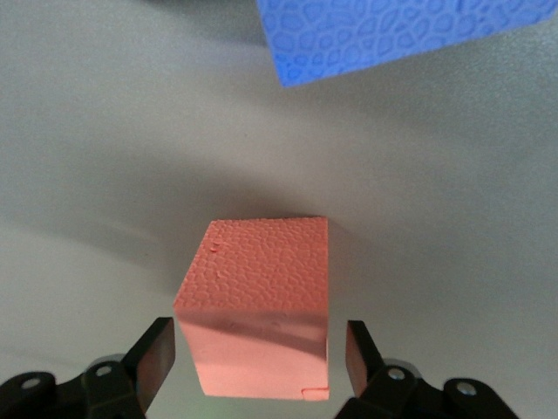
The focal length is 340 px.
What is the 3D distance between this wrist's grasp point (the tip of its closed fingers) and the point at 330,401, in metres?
0.139

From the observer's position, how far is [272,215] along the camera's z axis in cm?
17.3

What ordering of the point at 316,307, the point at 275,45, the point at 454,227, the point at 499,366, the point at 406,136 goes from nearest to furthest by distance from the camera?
the point at 275,45, the point at 316,307, the point at 406,136, the point at 454,227, the point at 499,366

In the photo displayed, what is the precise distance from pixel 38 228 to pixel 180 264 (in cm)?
8.2

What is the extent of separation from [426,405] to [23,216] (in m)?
0.213

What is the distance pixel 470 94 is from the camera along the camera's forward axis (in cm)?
13.3

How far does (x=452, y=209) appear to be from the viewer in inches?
6.36

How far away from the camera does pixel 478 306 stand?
0.641 feet

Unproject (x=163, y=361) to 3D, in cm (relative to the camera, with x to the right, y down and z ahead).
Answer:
(-5.0, 6.2, 14.1)

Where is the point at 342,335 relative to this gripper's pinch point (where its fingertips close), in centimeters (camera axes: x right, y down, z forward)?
(5.0, 1.7, 5.4)

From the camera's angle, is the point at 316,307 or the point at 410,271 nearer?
the point at 316,307

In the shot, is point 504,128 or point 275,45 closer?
point 275,45

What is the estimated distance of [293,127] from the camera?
0.147m

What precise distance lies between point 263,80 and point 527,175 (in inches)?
4.83

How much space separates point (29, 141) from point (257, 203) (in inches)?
4.46

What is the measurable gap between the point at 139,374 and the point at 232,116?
0.106 meters

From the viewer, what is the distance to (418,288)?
0.191 m

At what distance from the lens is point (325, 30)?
0.073 m

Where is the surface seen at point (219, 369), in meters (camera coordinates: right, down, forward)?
(-0.027, 0.068, 0.146)

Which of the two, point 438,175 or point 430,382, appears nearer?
point 438,175

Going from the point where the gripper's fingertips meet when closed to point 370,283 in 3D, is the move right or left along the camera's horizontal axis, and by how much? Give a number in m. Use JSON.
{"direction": "right", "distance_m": 0.061}

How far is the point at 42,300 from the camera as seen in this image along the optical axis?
22.6 centimetres

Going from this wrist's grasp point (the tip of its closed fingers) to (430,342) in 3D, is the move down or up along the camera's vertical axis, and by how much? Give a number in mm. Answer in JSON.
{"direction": "down", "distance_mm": 21}

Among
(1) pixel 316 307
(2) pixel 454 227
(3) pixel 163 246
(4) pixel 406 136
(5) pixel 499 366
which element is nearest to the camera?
(1) pixel 316 307

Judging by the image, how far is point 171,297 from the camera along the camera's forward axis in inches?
8.35

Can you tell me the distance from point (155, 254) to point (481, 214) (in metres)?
0.173

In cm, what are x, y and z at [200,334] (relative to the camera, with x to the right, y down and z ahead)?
(-3.2, 4.8, 13.4)
